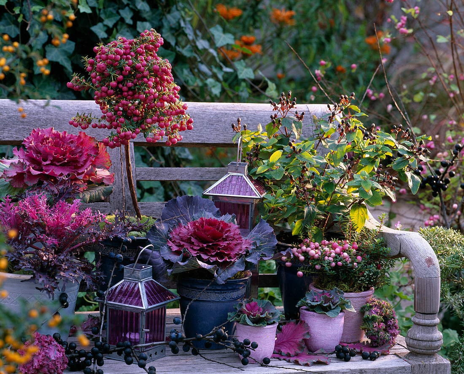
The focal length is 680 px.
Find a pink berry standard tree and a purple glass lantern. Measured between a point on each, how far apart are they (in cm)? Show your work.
Pink berry standard tree: pixel (133, 95), depth ~ 139.4 cm
Purple glass lantern: pixel (239, 203), depth ~ 148.7 cm
Offset across the image ~ 31.2 cm
Depth offset = 148.7 - 139.4 = 9.3 cm
Straight-line distance = sqrt(offset across the image**2 + depth offset**2) = sqrt(31.2**2 + 9.3**2) = 32.6 cm
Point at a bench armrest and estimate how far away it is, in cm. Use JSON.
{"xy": [423, 286], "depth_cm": 138.7}
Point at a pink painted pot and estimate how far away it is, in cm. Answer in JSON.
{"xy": [353, 316], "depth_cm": 144.7}
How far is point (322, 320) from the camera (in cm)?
138.7
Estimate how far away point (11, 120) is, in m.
1.577
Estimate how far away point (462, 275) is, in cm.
170.9
